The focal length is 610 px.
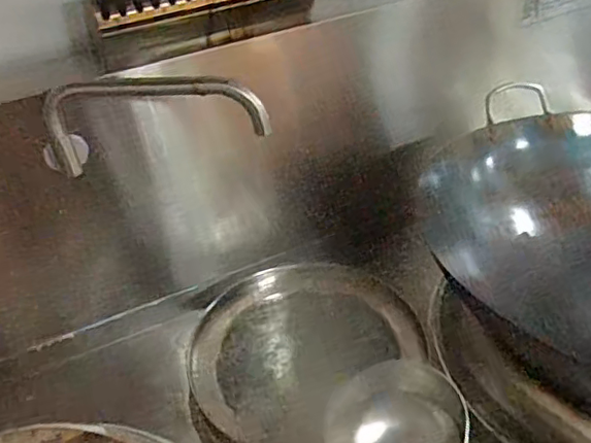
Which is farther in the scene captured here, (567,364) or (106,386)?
(106,386)

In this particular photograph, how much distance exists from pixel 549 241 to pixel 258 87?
1305 mm

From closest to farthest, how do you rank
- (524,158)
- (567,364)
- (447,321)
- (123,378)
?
(567,364), (447,321), (524,158), (123,378)

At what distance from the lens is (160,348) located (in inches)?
39.89

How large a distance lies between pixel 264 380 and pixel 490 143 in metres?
0.46

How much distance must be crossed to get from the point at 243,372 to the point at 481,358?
298 millimetres

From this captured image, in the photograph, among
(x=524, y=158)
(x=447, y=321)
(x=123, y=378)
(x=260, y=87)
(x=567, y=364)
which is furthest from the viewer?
(x=260, y=87)

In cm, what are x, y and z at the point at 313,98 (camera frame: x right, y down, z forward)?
(5.9, -41.9, 206.3)

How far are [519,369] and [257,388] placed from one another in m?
0.32

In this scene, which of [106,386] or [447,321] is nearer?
[447,321]

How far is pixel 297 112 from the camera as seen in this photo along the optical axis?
208.4 centimetres

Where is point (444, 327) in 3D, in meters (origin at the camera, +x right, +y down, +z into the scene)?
(0.199, 0.142, 0.815)

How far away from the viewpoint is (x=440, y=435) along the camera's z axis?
20.20 inches

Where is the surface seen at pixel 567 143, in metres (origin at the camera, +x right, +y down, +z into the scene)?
(0.404, -0.116, 0.901)

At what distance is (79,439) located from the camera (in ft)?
2.18

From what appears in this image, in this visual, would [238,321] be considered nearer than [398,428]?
No

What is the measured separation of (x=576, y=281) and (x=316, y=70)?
1300mm

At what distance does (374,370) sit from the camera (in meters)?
0.55

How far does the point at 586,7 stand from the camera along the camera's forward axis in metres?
0.94

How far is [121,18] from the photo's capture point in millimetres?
627

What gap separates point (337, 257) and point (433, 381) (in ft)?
1.33

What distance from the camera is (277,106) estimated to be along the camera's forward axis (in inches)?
81.80

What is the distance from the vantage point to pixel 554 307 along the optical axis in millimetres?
925
